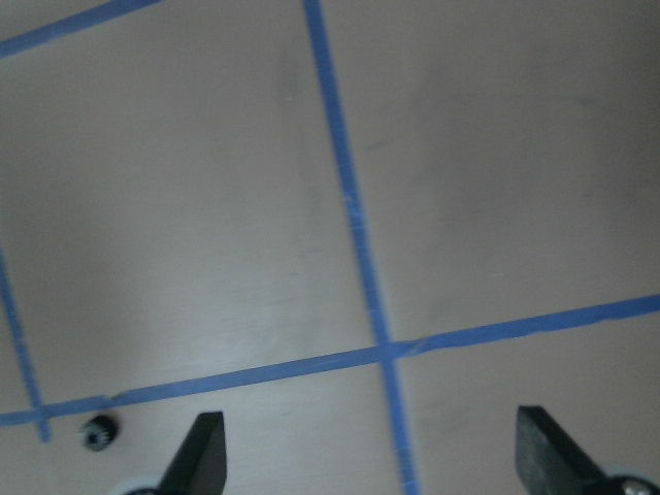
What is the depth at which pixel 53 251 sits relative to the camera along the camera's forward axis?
0.317 meters

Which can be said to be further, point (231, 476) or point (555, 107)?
point (231, 476)

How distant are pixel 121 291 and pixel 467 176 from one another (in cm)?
22.9

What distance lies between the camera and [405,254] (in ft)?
0.922

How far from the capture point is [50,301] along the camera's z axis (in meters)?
0.323

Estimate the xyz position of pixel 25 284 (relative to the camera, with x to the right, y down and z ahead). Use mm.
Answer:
(-208, 25, 324)

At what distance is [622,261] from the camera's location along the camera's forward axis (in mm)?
263

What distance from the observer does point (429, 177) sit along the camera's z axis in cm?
27.3

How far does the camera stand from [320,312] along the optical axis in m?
0.294

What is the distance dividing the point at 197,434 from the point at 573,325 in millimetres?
224

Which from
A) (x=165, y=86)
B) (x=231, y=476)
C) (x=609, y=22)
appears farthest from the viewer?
(x=231, y=476)

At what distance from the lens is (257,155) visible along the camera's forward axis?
287 mm

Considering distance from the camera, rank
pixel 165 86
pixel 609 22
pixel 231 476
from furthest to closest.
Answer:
pixel 231 476
pixel 165 86
pixel 609 22

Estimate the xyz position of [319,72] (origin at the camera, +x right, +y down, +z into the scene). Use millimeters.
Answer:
(-7, -100, 275)

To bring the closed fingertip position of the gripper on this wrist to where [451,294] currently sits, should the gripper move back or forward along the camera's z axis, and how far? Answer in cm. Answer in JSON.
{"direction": "forward", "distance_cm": 12.0}

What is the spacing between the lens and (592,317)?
269 mm

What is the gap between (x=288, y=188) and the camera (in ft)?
0.940

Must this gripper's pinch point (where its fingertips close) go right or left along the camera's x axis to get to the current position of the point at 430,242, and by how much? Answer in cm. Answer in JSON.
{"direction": "right", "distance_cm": 4.5}

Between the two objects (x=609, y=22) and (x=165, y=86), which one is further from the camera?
(x=165, y=86)

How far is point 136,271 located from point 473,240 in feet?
0.692

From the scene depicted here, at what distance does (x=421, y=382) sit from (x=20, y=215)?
282 millimetres

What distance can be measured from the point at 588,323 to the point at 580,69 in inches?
5.45

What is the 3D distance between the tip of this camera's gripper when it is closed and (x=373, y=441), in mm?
155

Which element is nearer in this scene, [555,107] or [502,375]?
[555,107]

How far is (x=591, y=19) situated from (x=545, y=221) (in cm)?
10.7

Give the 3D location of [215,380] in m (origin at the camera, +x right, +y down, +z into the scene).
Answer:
(-0.076, 0.086, 0.311)

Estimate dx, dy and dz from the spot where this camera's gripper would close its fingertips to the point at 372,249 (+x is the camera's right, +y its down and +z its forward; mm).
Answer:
(12, -57, 123)
